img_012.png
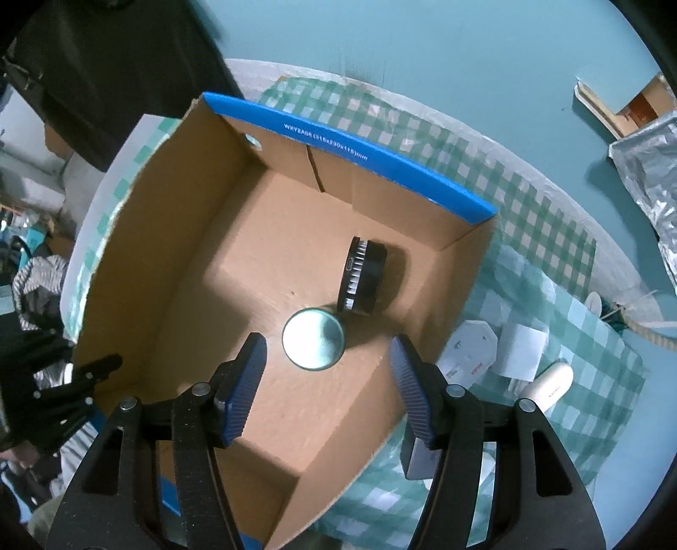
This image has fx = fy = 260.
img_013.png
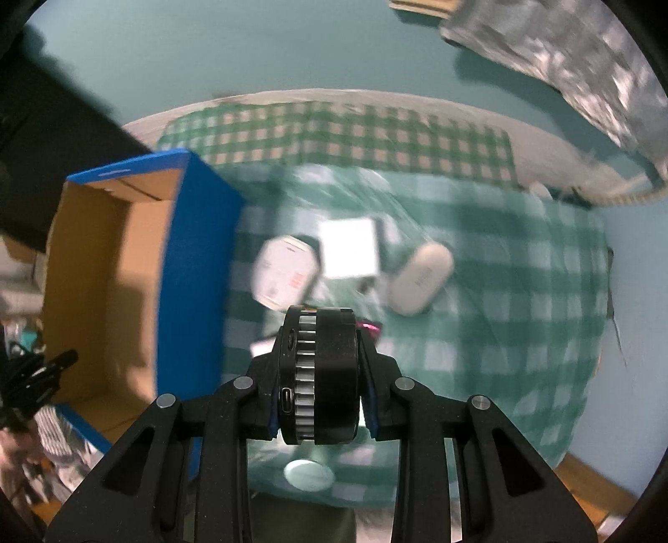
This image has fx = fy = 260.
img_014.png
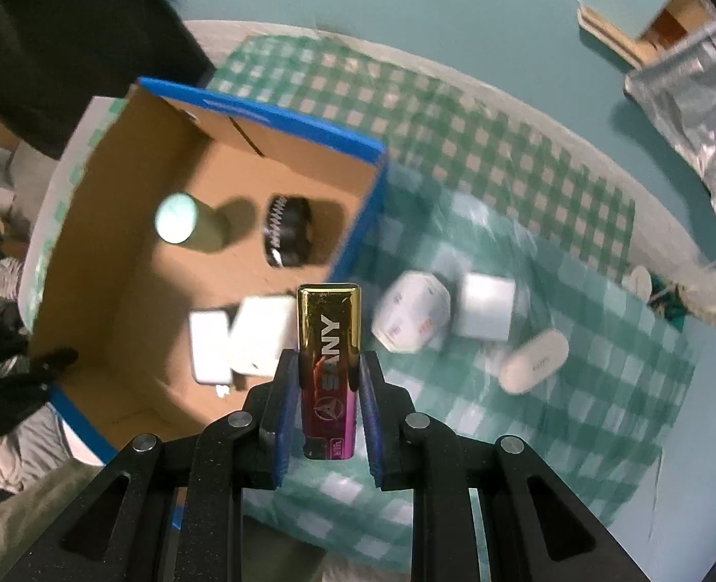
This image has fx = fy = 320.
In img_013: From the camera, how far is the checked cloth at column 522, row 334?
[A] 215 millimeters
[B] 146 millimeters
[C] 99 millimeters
[A] 215 millimeters
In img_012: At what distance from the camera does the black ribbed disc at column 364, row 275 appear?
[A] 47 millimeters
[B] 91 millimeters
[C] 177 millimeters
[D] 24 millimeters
[C] 177 millimeters
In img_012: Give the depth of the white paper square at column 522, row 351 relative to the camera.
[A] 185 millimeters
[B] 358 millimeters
[A] 185 millimeters
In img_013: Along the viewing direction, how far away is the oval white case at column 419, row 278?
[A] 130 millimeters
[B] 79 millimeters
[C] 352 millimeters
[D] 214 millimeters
[D] 214 millimeters
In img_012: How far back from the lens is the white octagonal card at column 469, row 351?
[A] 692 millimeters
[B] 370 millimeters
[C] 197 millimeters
[C] 197 millimeters
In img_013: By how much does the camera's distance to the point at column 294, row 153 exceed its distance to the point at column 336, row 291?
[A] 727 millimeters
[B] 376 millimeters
[B] 376 millimeters
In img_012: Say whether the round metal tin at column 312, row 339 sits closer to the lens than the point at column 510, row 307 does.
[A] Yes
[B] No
[A] Yes
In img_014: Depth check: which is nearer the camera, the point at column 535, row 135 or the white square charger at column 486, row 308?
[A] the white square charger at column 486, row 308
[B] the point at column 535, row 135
[A] the white square charger at column 486, row 308
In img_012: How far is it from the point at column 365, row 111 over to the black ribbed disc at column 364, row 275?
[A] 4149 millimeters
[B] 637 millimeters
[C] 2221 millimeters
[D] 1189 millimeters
[B] 637 millimeters
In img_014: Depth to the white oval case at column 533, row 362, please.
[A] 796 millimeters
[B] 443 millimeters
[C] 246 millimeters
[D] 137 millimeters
[C] 246 millimeters
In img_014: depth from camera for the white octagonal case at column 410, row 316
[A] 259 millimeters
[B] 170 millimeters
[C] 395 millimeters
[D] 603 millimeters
[A] 259 millimeters
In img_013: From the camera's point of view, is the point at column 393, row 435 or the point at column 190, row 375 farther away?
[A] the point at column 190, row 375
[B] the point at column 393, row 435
[A] the point at column 190, row 375
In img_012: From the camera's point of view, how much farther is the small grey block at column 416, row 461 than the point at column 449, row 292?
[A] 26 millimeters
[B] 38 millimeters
[A] 26 millimeters
